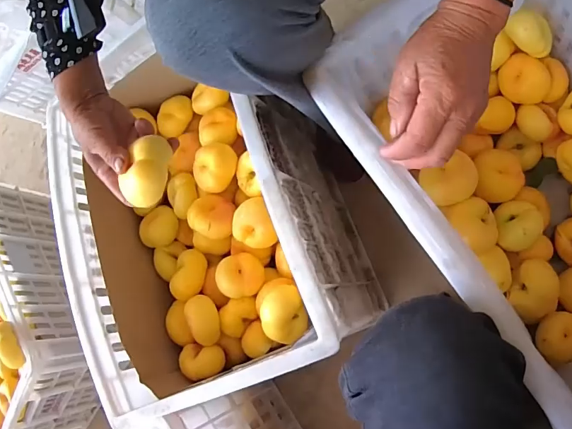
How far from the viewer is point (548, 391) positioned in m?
0.30

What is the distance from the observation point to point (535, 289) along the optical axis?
48.2 centimetres

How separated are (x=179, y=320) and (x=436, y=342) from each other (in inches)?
18.73

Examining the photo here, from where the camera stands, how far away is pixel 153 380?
0.56 meters

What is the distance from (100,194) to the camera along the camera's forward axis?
657 millimetres

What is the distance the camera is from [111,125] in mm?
461

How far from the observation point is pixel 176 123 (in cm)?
72.0

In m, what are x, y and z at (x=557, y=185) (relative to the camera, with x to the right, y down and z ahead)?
(0.401, -0.051, 0.559)

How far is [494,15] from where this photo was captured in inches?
11.20

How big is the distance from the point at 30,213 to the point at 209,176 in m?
0.56

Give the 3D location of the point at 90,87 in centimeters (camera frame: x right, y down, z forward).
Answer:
(-24.2, -14.9, 46.4)

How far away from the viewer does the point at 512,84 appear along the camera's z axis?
20.18 inches

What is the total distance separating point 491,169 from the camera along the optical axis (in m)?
0.54

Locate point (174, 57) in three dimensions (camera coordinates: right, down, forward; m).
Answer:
(-0.089, -0.115, 0.304)
